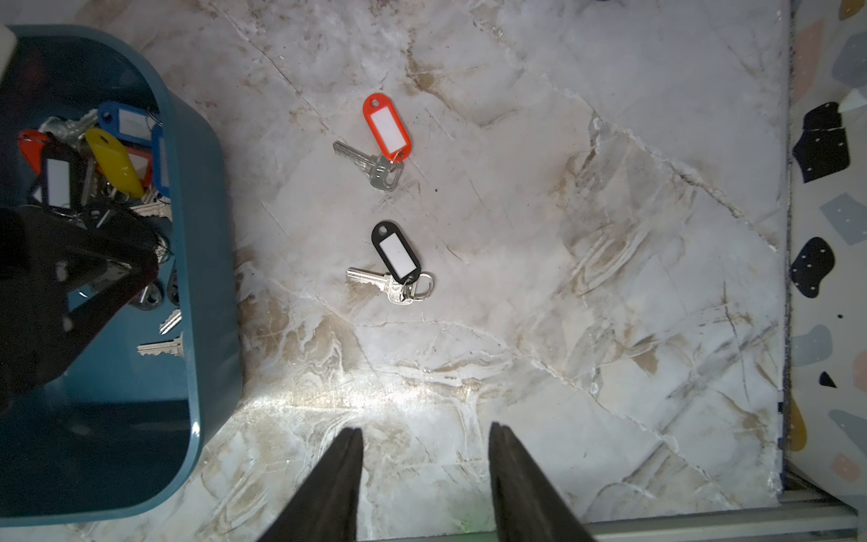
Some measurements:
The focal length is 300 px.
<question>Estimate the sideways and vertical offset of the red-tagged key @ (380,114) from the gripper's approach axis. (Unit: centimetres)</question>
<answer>It's 3.6 centimetres to the left and 8.4 centimetres up.</answer>
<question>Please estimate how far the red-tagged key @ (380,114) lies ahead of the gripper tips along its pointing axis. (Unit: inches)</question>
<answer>That'd be 7.2 inches.</answer>
